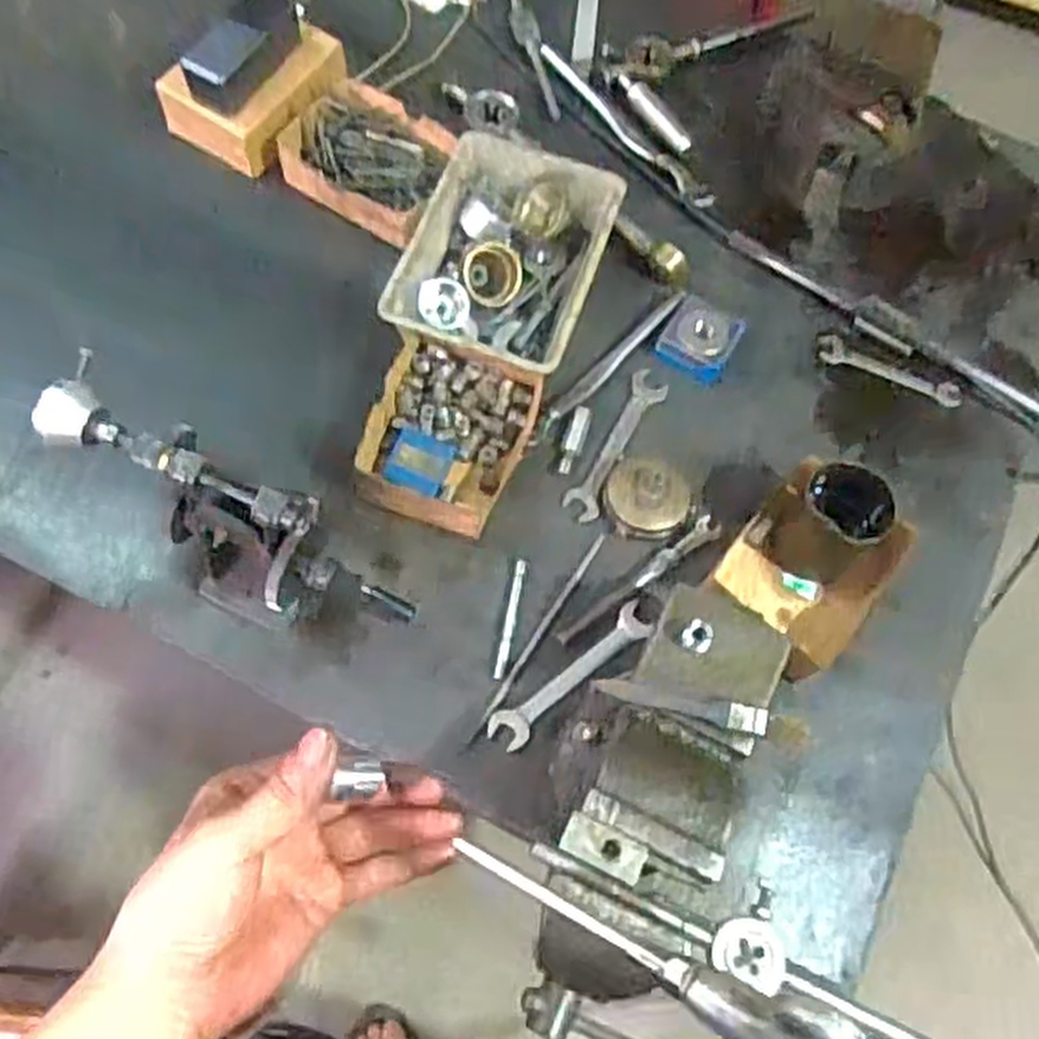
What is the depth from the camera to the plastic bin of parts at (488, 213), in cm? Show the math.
Edge pixels: (539, 147), (463, 353)
Real size across the line of sight ≈ 21.8 cm
Size in the image = sqrt((539 - 463)^2 + (353 - 147)^2) = 220 px
Focal length ≈ 930 px
Distance from the camera = focal length * real size / size in the image = 930 * 21.8 / 220 = 92.2 cm
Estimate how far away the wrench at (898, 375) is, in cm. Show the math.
Edge pixels: (817, 345), (962, 397)
Real size across the line of sight ≈ 15.8 cm
Size in the image = sqrt((962 - 817)^2 + (397 - 345)^2) = 154 px
Distance from the camera = focal length * real size / size in the image = 930 * 15.8 / 154 = 95.4 cm
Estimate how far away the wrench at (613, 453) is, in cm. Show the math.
Edge pixels: (655, 384), (577, 522)
Real size across the line of sight ≈ 15.0 cm
Size in the image = sqrt((655 - 577)^2 + (522 - 384)^2) = 159 px
Distance from the camera = focal length * real size / size in the image = 930 * 15.0 / 159 = 87.7 cm
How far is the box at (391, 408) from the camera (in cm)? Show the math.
Edge pixels: (480, 357), (423, 524)
Real size across the line of sight ≈ 16.2 cm
Size in the image = sqrt((480 - 423)^2 + (524 - 357)^2) = 176 px
Distance from the camera = focal length * real size / size in the image = 930 * 16.2 / 176 = 85.6 cm
